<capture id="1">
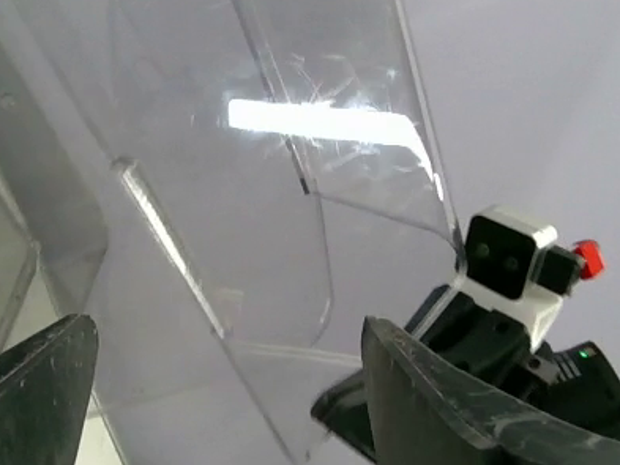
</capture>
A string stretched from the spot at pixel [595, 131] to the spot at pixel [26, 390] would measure 683 millimetres.
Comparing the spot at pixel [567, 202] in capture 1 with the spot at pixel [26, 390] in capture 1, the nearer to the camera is the spot at pixel [26, 390] in capture 1.
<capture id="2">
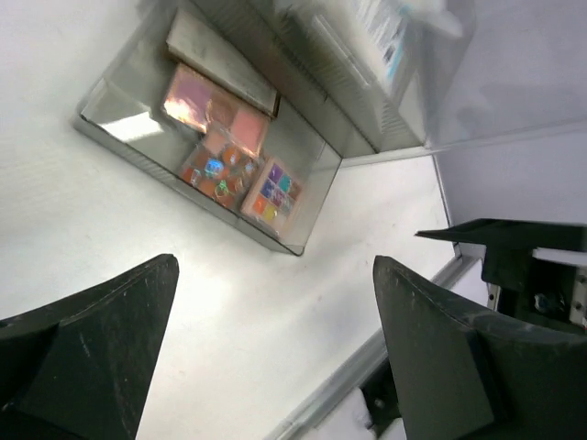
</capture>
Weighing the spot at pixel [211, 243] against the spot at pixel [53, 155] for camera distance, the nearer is the spot at pixel [53, 155].
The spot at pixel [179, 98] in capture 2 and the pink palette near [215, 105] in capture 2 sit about 36 millimetres from each other.
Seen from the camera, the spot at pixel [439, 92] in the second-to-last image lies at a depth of 670 millimetres.
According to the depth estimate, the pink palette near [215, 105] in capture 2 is 350 millimetres from the camera.
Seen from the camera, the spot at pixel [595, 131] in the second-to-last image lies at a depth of 677 millimetres.
